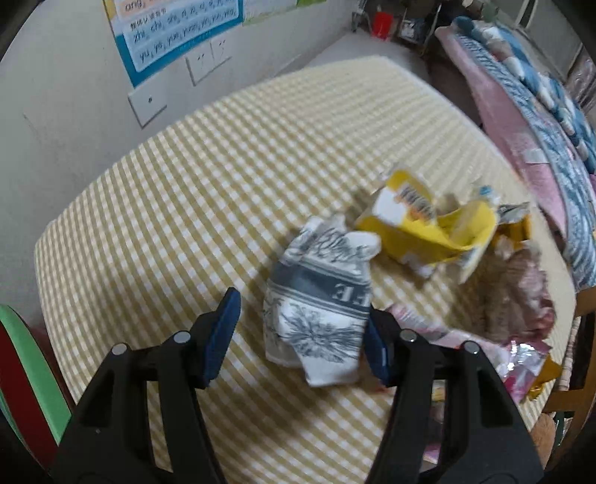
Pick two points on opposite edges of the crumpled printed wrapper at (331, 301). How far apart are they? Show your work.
Physical size: about 4.8 cm
Edge pixels: (265, 291), (370, 307)
Size in pixels = sqrt((370 - 265)^2 + (307 - 291)^2) = 106 px
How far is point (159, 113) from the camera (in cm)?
39.7
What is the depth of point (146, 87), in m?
0.321
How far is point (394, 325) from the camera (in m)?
0.083
